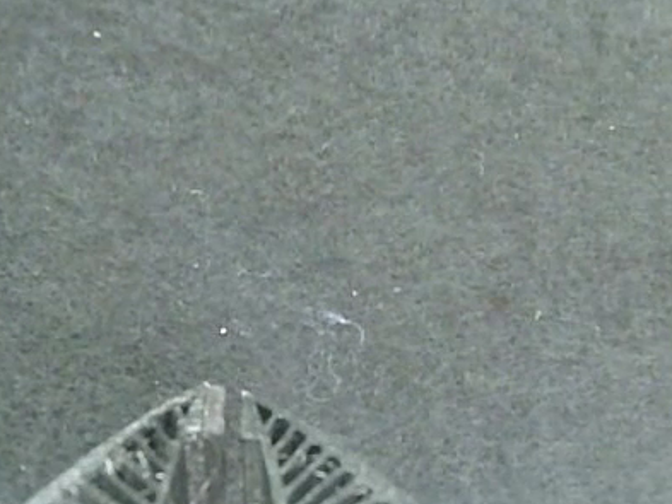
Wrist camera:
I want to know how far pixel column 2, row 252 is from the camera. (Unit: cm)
13.6 centimeters
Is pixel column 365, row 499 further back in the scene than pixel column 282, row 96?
no
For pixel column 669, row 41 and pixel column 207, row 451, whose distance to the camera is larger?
pixel column 669, row 41
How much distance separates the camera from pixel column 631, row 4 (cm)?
15.4 centimeters
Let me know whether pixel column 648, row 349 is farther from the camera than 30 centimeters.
no
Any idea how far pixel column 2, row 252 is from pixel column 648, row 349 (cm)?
11.8 centimeters
